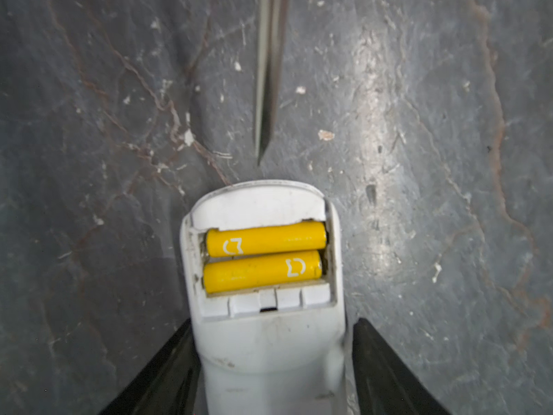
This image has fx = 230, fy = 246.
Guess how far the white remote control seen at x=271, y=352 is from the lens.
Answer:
About 84 millimetres.
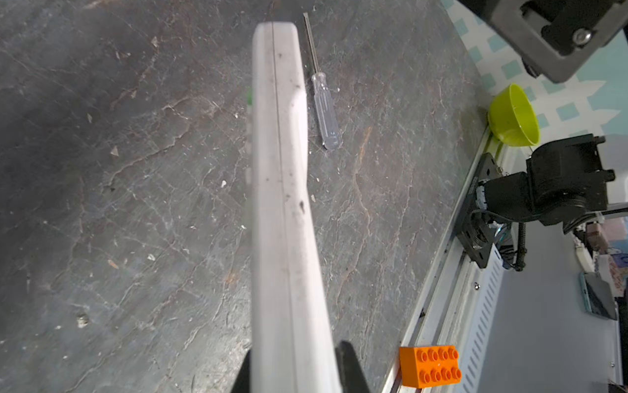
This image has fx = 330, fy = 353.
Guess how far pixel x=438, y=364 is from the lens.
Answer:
About 336 millimetres.
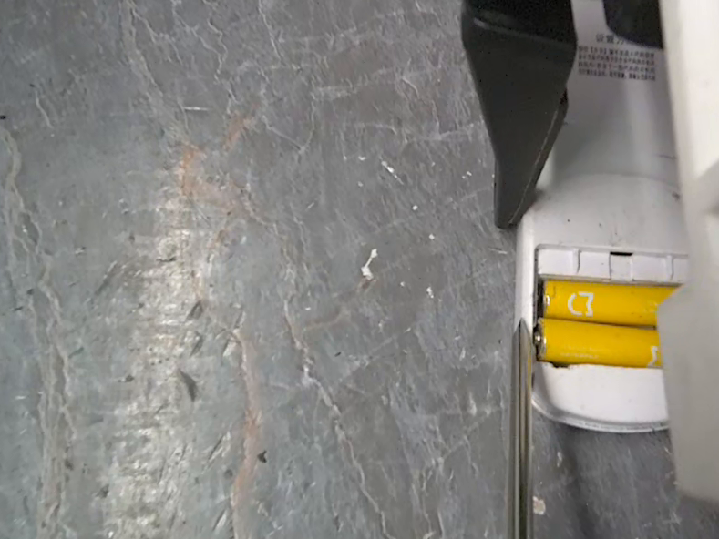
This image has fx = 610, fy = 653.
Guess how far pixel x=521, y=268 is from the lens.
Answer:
About 158 millimetres.
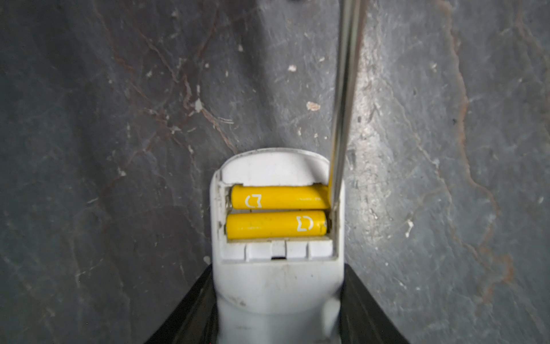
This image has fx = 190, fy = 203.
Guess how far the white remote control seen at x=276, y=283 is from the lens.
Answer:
About 76 millimetres.
